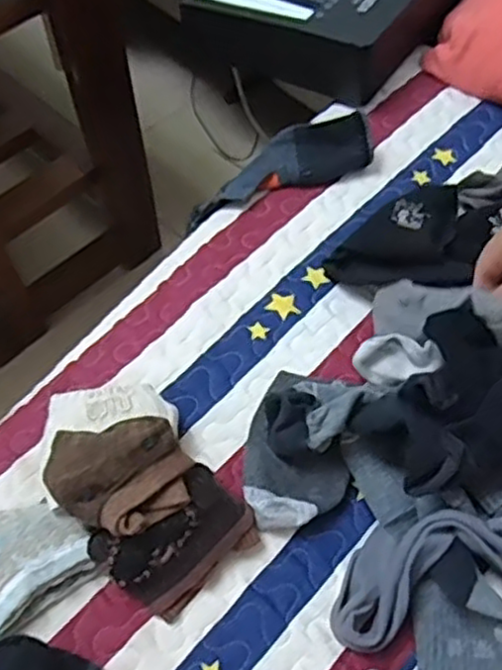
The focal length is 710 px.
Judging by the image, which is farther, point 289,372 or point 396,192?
point 396,192

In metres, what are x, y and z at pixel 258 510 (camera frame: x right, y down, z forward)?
(0.006, 0.119, 0.476)

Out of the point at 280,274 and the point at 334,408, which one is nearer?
the point at 334,408

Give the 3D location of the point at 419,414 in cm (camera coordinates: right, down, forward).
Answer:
(10.6, 5.0, 44.0)

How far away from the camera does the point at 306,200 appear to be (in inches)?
25.04

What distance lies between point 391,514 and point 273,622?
0.108 metres

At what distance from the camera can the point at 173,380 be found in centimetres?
54.6

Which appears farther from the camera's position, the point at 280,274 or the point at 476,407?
the point at 280,274

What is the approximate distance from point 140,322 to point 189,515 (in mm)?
184

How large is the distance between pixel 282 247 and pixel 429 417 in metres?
0.228

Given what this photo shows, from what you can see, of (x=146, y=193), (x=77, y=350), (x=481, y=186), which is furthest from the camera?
(x=146, y=193)

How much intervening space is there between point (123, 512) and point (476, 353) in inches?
9.75

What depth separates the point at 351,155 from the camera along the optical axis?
2.105 ft

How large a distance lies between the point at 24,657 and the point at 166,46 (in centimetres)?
104.7

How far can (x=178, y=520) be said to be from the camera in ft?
1.477

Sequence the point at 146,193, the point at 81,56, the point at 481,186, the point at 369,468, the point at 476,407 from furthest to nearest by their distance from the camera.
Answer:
1. the point at 146,193
2. the point at 81,56
3. the point at 481,186
4. the point at 369,468
5. the point at 476,407

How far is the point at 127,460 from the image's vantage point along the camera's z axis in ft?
1.436

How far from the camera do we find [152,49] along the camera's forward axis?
1230mm

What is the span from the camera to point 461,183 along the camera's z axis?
64.1cm

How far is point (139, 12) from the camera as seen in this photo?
46.68 inches

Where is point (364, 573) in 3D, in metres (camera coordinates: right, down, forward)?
(0.076, 0.159, 0.461)

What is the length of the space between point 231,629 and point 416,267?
0.303 metres

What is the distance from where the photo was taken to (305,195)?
0.637m
